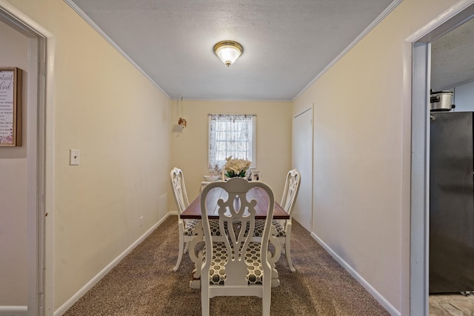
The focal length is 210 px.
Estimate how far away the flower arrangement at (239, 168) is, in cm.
207.8
